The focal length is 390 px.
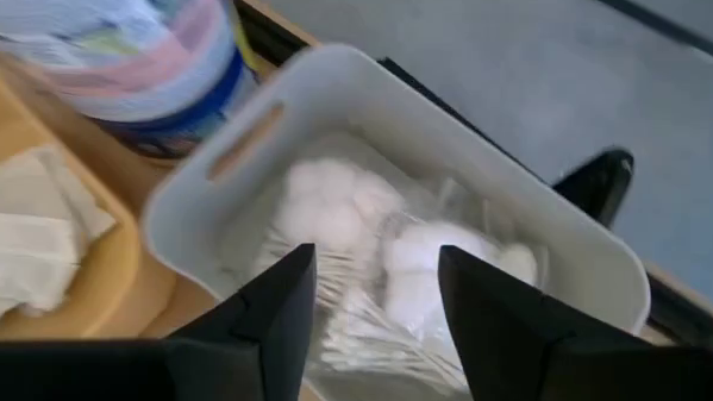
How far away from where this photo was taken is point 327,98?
8.93 inches

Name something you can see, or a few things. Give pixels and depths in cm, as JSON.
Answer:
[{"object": "grey rectangular tray", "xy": [323, 86], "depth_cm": 21.7}]

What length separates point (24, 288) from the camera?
0.727ft

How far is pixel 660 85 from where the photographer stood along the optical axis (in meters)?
1.232

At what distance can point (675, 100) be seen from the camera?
1.215 meters

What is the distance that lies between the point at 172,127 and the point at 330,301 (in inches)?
4.99

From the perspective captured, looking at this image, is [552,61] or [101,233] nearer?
[101,233]

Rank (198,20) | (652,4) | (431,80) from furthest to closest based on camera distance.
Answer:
1. (652,4)
2. (431,80)
3. (198,20)

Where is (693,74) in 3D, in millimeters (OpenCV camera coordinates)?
(1076, -403, 1251)

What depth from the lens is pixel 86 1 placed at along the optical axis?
12.6 centimetres

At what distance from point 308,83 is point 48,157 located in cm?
19.2

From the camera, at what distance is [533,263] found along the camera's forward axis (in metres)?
0.201

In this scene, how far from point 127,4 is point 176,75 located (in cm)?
4.4

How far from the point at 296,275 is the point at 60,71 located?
0.478 ft

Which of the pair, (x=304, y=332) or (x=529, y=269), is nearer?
(x=304, y=332)

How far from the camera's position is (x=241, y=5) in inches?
11.21

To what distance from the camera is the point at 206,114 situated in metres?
0.215

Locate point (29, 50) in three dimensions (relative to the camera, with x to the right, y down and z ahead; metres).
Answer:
(-0.123, -0.056, 0.140)
